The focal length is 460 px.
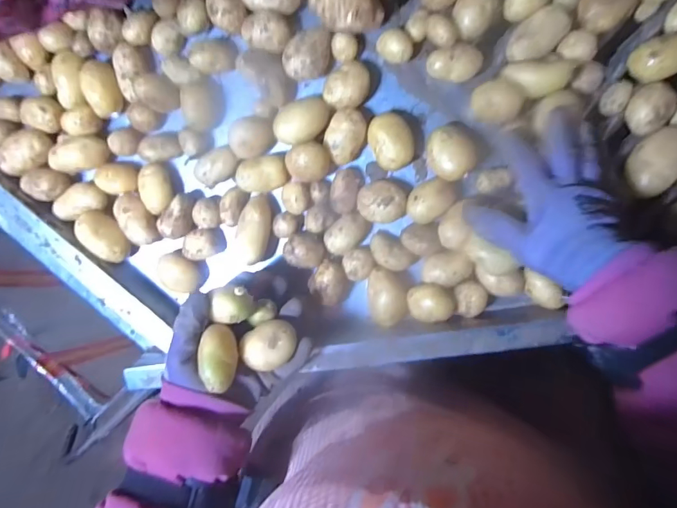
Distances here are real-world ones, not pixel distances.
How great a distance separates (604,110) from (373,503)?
15.98 inches

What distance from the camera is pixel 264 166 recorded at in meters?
0.454

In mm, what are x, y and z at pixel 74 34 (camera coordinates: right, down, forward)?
(-266, -221, 466)

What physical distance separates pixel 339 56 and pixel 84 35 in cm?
25.8

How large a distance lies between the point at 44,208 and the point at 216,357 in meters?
0.270

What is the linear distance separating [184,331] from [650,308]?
1.133 ft

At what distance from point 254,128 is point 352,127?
0.097 meters

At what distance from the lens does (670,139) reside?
41.7cm

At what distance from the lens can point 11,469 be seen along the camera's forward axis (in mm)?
1429

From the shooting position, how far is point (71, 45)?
463 millimetres

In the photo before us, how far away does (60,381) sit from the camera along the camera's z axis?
1.941 feet

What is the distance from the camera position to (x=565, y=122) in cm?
39.7

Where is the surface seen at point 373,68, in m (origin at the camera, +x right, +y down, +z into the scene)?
(0.035, -0.183, 0.457)

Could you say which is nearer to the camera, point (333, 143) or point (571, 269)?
point (571, 269)

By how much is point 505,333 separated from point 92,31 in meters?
0.491

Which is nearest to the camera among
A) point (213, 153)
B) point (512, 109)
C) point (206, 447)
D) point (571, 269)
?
point (571, 269)

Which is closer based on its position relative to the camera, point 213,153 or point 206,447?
point 206,447

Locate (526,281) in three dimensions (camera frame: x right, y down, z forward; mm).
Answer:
(180, 26, 444)

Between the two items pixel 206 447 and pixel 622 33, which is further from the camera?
pixel 622 33

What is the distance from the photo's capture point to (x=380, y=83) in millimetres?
458

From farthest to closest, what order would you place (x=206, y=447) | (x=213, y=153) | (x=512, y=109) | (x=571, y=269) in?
1. (x=213, y=153)
2. (x=512, y=109)
3. (x=206, y=447)
4. (x=571, y=269)

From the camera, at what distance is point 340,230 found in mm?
455

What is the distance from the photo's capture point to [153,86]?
0.456 m
